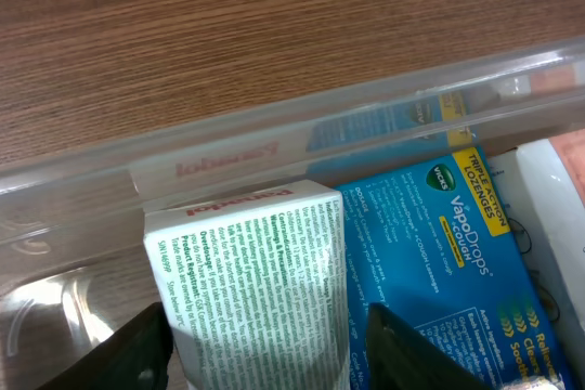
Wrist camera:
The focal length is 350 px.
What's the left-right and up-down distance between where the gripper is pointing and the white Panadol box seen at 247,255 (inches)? 0.2 in to the left / 0.7 in up.
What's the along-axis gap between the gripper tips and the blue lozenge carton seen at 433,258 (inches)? 1.2 in.
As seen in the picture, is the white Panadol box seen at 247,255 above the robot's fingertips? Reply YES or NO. YES.
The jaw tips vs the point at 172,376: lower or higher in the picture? Higher.
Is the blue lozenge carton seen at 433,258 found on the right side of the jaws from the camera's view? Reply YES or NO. YES.
